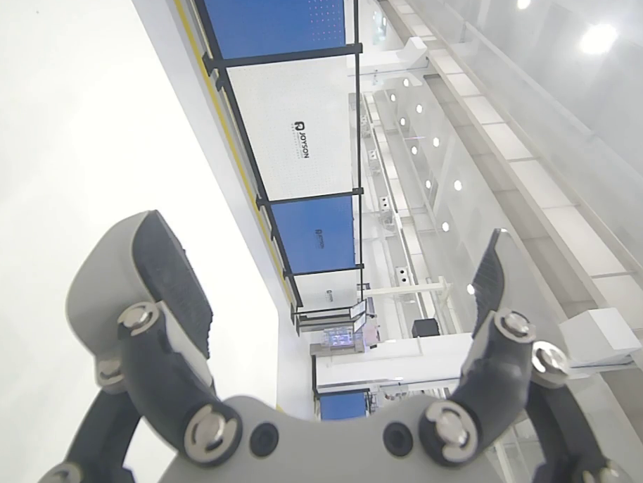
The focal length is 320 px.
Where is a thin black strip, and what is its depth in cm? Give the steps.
Pixel: (356, 46)
Endpoints: (213, 65), (362, 47)
Span in the image = √((362 − 213)² + (65 − 47)²) = 150 px
Physical span ≈ 100.8 cm
Distance from the camera = focal length × physical span / span in the image = 320 × 100.8 / 150 = 215.0 cm
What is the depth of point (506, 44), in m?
5.705
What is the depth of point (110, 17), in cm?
32.2
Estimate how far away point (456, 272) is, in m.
6.323
